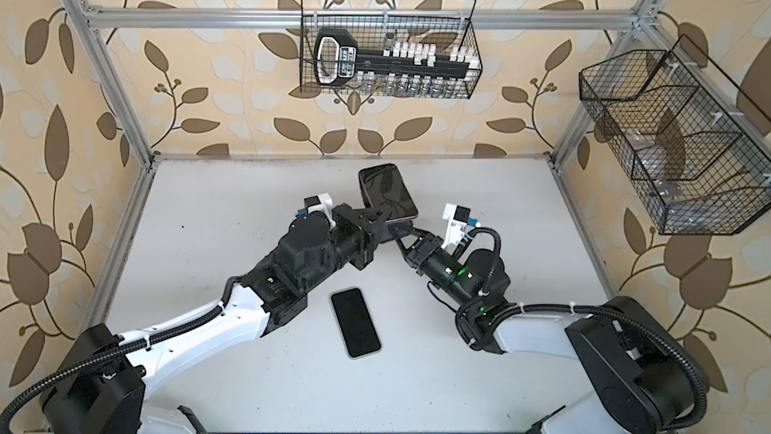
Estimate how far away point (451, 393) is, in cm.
83.5
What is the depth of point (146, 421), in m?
0.528
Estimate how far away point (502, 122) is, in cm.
115.1
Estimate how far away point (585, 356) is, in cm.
48.5
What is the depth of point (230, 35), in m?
0.989
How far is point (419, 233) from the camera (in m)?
0.792
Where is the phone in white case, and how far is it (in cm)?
(356, 326), 90.1 cm
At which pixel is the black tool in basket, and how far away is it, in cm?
(338, 60), 85.3 cm
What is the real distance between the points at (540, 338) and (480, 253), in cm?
15.3
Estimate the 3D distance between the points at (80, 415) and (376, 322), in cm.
59.1
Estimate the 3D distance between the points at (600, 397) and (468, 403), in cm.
36.5
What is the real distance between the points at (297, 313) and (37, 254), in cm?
54.1
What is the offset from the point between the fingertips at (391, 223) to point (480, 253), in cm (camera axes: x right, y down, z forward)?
12.0, 3.9, -14.3
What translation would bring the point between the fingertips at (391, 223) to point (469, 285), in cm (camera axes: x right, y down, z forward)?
10.3, 9.0, -14.5
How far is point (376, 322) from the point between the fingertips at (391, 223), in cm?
22.8
